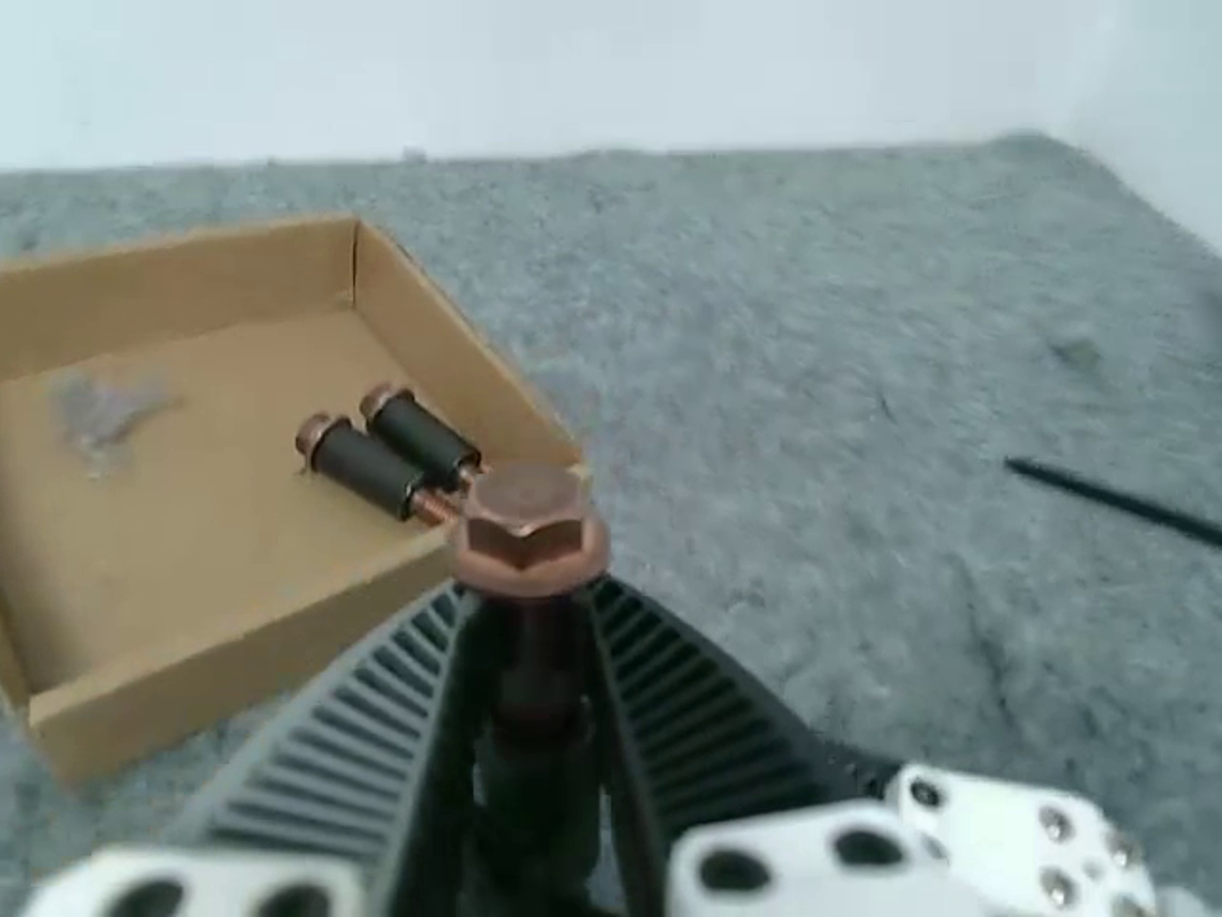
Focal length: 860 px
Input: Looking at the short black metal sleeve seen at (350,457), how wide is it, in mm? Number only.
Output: 16
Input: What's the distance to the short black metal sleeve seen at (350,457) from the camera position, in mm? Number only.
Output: 262
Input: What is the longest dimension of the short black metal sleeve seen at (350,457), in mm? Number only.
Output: 33
